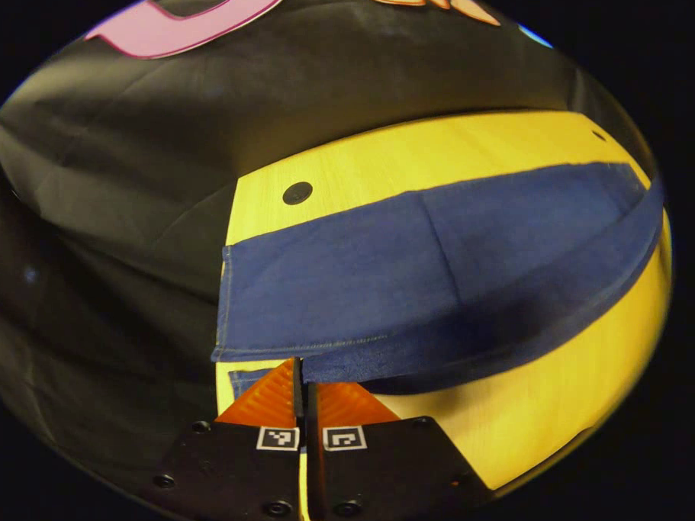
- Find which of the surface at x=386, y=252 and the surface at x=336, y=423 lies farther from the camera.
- The surface at x=386, y=252.
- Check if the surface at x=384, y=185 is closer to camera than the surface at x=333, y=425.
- No.
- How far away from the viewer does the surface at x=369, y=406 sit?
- 8.4 cm.
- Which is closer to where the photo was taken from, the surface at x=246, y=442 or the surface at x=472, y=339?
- The surface at x=246, y=442.
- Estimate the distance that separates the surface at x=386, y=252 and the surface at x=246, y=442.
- 19.5 cm.
